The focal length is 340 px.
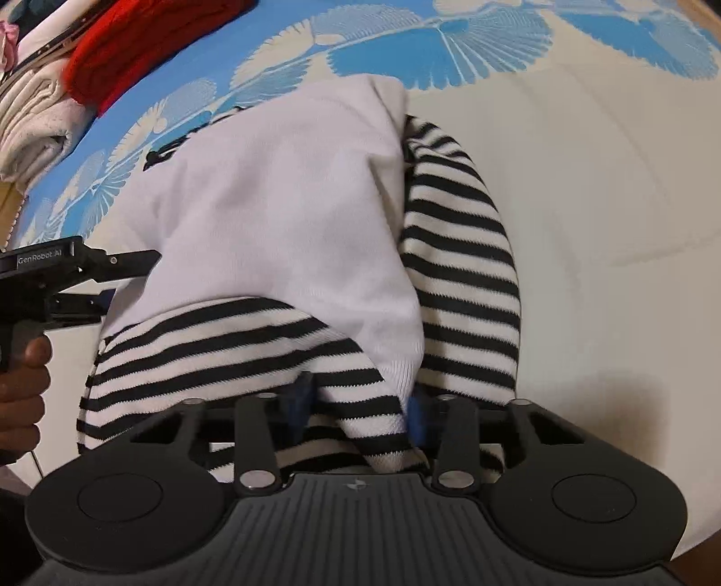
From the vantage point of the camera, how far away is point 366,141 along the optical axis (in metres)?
0.165

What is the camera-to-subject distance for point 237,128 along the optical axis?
0.190 meters

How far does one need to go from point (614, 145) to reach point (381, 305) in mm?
231

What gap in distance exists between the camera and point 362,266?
14.5 centimetres

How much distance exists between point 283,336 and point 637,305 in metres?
0.200

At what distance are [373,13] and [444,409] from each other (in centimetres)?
51.7

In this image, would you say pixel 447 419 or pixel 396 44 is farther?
pixel 396 44

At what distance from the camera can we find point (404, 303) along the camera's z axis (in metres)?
0.136

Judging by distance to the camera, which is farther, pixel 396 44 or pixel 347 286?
pixel 396 44

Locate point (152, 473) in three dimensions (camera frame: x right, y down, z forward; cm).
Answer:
(-4.1, 3.4, 5.2)

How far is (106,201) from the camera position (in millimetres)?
415

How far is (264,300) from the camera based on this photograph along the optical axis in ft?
0.517

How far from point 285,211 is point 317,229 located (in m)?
0.023

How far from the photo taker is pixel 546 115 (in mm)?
211

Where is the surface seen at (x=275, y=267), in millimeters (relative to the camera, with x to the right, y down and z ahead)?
(-40, -18, 159)

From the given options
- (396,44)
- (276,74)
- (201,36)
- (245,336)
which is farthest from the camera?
(201,36)

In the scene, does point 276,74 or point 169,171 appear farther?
point 276,74

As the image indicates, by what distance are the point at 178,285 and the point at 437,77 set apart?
282mm

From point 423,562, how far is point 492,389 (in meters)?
0.115

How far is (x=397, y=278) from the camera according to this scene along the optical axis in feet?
0.457

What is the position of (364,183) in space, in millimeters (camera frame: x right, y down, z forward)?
(3, -56, 150)

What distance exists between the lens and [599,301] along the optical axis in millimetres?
160

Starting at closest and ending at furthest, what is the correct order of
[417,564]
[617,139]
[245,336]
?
[417,564]
[245,336]
[617,139]
